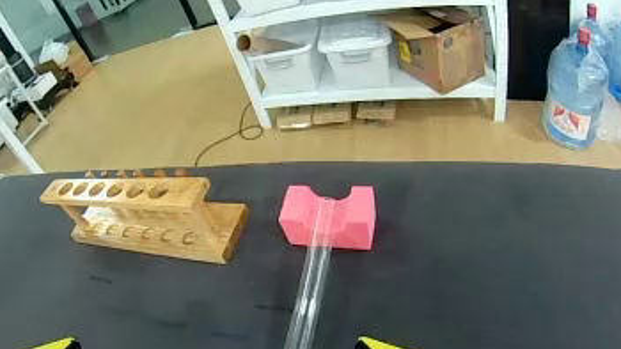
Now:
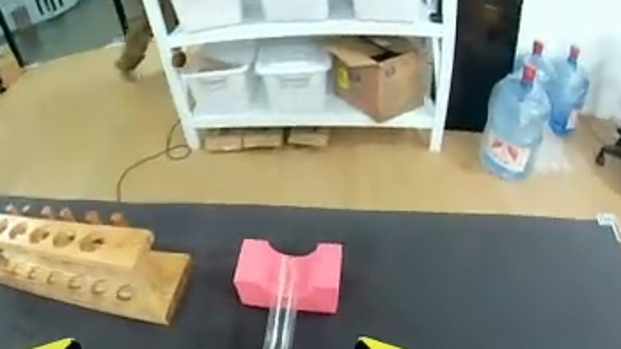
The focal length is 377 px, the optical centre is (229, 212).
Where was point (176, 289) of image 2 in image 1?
[233, 233]
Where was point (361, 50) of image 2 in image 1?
[418, 23]
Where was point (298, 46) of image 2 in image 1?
[358, 23]
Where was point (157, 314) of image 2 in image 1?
[215, 255]
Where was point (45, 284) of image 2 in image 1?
[120, 237]
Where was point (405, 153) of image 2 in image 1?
[471, 124]
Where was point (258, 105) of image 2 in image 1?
[324, 82]
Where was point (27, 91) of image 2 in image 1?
[99, 83]
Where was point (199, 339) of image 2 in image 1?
[251, 274]
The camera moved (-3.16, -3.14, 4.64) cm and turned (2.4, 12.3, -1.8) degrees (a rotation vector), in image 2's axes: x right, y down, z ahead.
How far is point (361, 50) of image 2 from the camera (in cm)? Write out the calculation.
Same point in image 1: (418, 23)
Lens distortion: too large to triangulate
Depth ≈ 132.1 cm
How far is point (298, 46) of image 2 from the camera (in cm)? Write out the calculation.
Same point in image 1: (358, 23)
Lens distortion: too large to triangulate
Depth ≈ 148.3 cm
